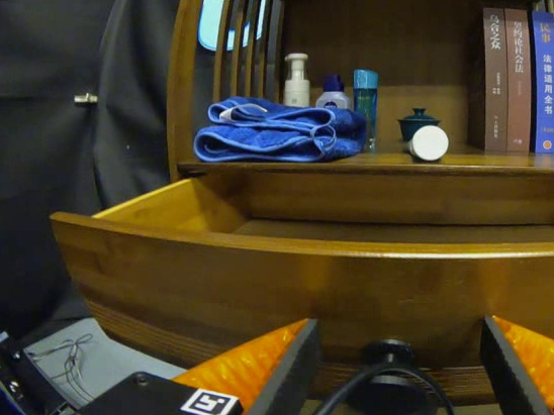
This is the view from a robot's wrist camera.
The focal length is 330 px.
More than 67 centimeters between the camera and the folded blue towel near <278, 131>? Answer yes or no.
no
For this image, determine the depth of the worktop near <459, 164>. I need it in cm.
27.4 centimeters
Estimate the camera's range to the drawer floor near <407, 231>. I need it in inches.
16.2 inches
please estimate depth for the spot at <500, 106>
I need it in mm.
379 millimeters
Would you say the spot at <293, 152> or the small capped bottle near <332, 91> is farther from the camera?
the small capped bottle near <332, 91>
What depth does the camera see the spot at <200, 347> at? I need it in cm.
20.0 centimeters
